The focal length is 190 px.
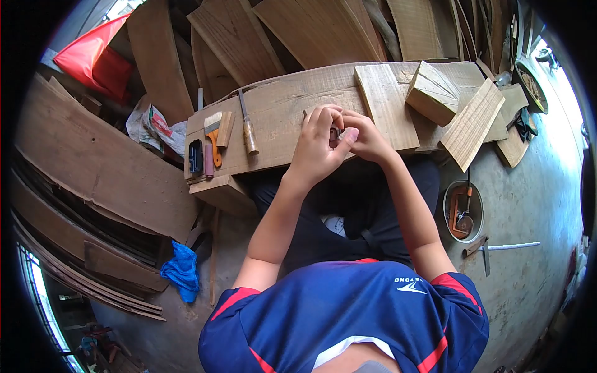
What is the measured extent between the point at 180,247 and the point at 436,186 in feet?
3.688

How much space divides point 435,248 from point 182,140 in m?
0.997

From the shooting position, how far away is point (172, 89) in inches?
24.19

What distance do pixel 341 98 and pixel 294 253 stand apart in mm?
471

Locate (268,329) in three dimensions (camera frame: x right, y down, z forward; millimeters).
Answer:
(-42, 170, 190)

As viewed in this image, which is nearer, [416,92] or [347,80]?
[416,92]

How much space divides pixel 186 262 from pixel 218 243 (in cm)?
21.6

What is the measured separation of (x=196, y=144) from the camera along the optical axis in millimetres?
559

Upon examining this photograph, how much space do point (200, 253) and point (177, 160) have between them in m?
0.480

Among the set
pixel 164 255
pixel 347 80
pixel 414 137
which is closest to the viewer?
pixel 414 137

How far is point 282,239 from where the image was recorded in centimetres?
36.7

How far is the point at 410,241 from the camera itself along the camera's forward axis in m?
0.345

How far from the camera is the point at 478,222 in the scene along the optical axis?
20.05 inches

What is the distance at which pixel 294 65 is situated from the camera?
752 millimetres

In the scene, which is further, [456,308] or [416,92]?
[416,92]

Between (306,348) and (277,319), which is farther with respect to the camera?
(277,319)

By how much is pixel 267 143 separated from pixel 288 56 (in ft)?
1.720

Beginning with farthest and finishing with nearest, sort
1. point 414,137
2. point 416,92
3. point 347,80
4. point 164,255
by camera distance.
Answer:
1. point 164,255
2. point 347,80
3. point 414,137
4. point 416,92

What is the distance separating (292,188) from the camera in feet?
1.021

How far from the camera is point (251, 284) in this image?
31.0 cm

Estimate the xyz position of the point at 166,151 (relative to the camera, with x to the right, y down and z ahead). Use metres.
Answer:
(-0.658, -0.199, 0.744)

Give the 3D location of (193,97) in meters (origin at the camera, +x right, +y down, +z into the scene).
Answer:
(-0.495, -0.432, 0.690)

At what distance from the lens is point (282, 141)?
0.537 metres
